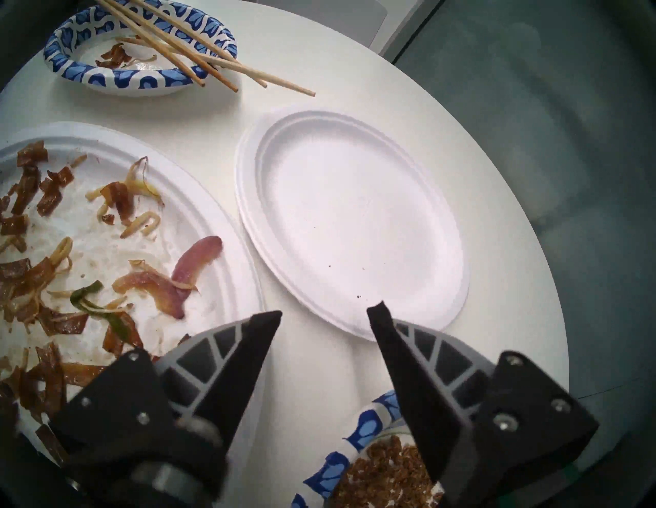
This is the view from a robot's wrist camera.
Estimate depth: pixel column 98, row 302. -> Close to 11.4 centimeters.
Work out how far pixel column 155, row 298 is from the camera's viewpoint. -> Depth: 13.0 centimeters.
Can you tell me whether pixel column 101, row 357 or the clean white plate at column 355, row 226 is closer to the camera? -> Pixel column 101, row 357, I think.
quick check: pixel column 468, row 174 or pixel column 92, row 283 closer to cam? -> pixel column 92, row 283
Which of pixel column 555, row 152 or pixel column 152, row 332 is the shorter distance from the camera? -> Pixel column 152, row 332.
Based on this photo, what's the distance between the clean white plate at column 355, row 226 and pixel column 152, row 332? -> They're about 17.7 centimeters apart.
